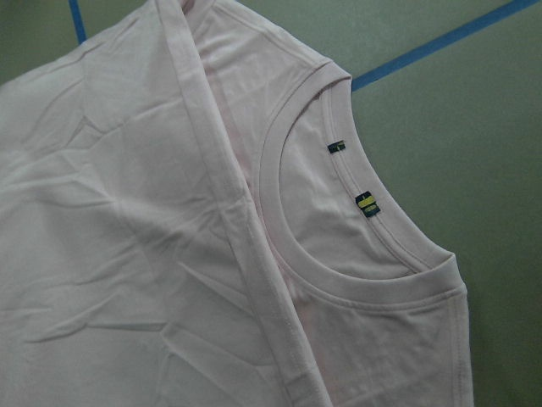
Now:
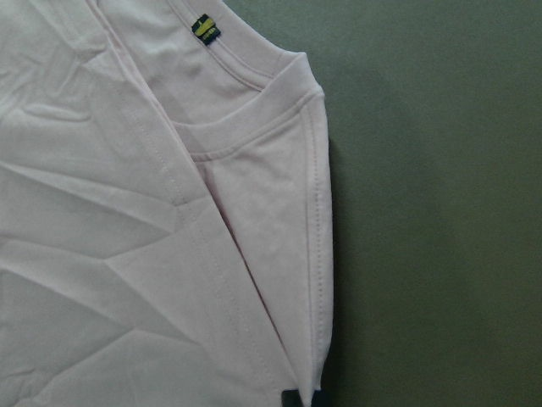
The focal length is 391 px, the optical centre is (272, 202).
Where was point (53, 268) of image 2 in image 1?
[209, 366]
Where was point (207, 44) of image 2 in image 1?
[367, 216]
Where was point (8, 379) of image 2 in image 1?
out of view
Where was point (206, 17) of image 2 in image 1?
[369, 194]
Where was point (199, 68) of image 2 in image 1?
[357, 232]
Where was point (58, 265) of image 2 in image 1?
[213, 365]
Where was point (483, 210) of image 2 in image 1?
out of view
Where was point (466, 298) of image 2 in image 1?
out of view
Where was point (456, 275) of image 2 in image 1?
out of view
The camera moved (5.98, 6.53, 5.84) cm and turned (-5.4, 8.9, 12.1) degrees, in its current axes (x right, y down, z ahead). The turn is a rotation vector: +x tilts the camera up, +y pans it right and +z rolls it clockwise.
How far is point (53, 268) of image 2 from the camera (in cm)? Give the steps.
Match in image 1: (209, 366)
Lens distortion: small
With the camera's turn undone = (209, 366) rotated by (5.4, -8.9, -12.1) degrees = (181, 344)
Shift in x = 181 - 53 = 128 px
Pixels from centre = 181 - 272 = -91 px
Depth = (focal length · move right - pixels from centre · move ahead) / shift = (391 · 5.98 - (-91) · 5.84) / 128 = (2338.18 - (-531.44)) / 128 = 2869.62 / 128 = 22.4 cm
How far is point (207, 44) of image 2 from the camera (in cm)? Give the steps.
Match in image 1: (367, 216)
Lens distortion: small
With the camera's turn undone = (367, 216) rotated by (5.4, -8.9, -12.1) degrees = (302, 166)
Shift in y = 166 - 44 = 122 px
Pixels from centre = 166 - 202 = -36 px
Depth = (focal length · move down - pixels from centre · move ahead) / shift = (391 · 6.53 - (-36) · 5.84) / 122 = (2553.23 - (-210.24)) / 122 = 2763.47 / 122 = 22.7 cm
